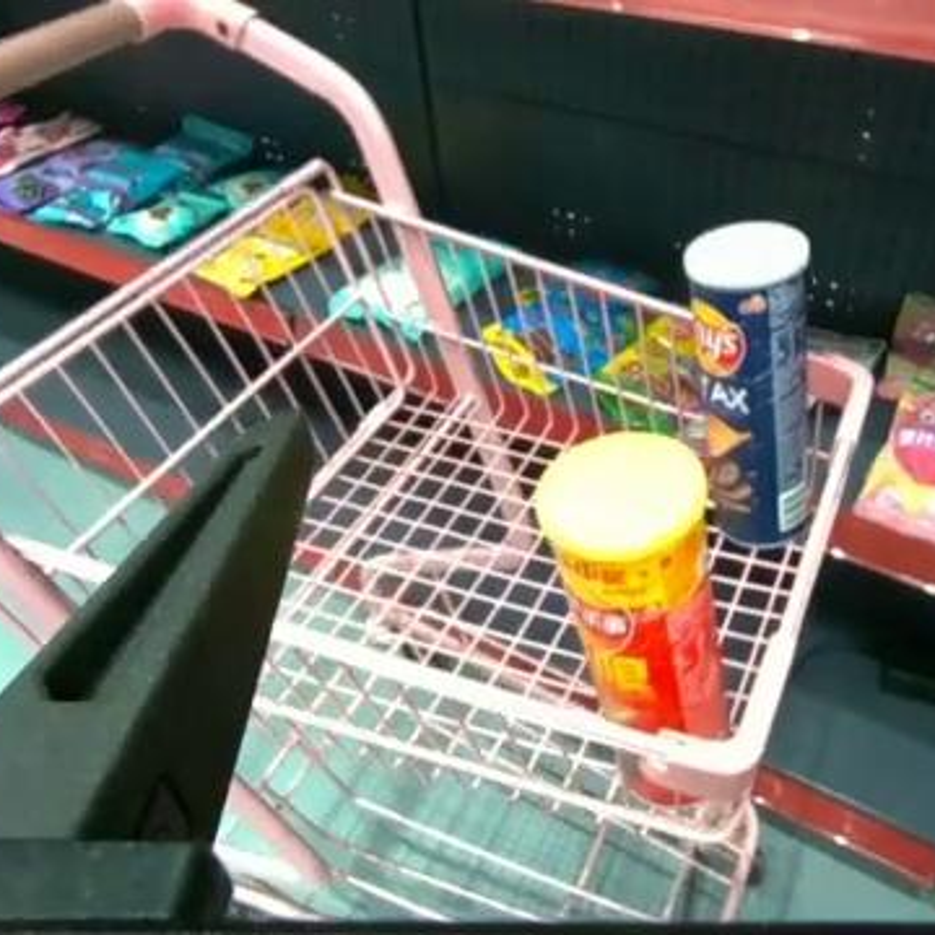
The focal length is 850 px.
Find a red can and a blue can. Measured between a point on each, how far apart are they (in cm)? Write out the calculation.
Red can: pixel (637, 611), depth ≈ 34.6 cm
Blue can: pixel (757, 377), depth ≈ 49.3 cm
Difference in the image plane ≈ 13.9 cm
Depth difference = 49.3 - 34.6 = 14.7 cm
Distance = √(difference in the image plane² + depth difference²) = √(13.9² + 14.7²) = 20.2 cm
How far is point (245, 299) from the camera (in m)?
0.996
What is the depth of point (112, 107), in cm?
134.8
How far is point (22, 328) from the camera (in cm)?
176.7
